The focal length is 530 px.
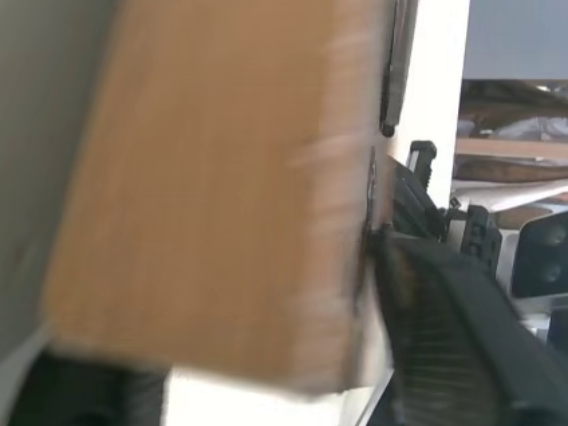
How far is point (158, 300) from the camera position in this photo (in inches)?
2.37

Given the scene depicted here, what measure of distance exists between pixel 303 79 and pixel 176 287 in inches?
1.10

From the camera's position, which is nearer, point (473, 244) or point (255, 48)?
point (255, 48)

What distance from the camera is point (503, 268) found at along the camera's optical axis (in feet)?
0.823

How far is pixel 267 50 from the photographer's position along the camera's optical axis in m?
0.062

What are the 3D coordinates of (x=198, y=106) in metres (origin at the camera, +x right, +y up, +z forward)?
(-0.010, 0.013, 0.063)

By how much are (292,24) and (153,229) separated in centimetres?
2.9

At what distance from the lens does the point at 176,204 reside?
6.1 centimetres

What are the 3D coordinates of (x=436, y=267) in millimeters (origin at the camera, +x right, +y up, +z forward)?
(22, -8, 81)

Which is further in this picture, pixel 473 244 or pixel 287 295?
pixel 473 244

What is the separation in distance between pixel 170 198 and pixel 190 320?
0.014 meters

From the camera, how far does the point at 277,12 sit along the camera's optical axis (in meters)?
0.063

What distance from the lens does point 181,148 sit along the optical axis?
2.45 inches

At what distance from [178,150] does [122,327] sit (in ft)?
0.073

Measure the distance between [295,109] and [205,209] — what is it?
1.5 cm

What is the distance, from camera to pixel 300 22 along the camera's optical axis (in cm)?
6.2

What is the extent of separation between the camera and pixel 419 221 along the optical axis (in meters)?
0.258

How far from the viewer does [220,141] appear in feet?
0.201

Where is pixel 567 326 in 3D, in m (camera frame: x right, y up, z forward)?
(0.115, -0.046, 0.227)
